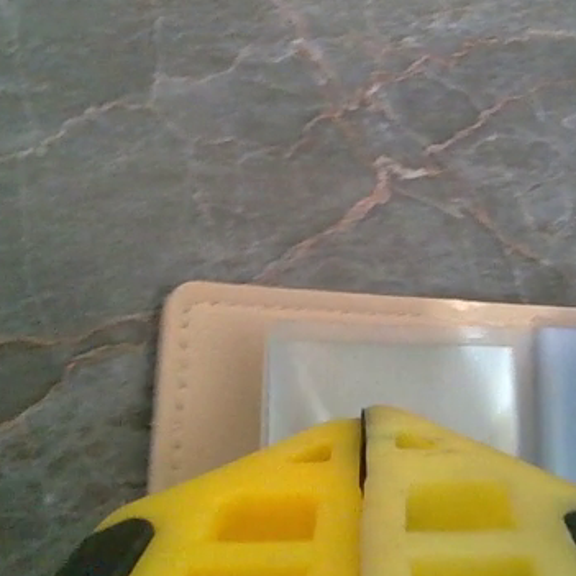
Distance from the end of the fingers to the beige card holder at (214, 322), please. Report lengths in metres.
=> approximately 0.033 meters
